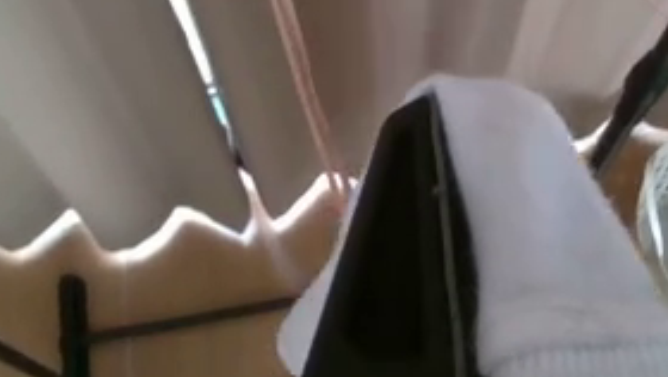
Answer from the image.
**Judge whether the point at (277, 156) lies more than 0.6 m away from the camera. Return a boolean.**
true

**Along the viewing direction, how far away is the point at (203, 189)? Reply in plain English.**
The z-distance from the camera to the point at (203, 189) is 1.32 m.

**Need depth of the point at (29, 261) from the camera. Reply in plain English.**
By my estimate, the point at (29, 261) is 1.46 m from the camera.

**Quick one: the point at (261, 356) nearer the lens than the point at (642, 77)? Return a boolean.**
false

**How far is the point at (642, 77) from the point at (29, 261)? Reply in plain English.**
The direct distance between the point at (642, 77) and the point at (29, 261) works out to 1.16 m.

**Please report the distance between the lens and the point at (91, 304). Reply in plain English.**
From the viewpoint of this photo, the point at (91, 304) is 1.42 m away.

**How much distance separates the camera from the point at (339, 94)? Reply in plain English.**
Seen from the camera, the point at (339, 94) lies at a depth of 1.14 m.

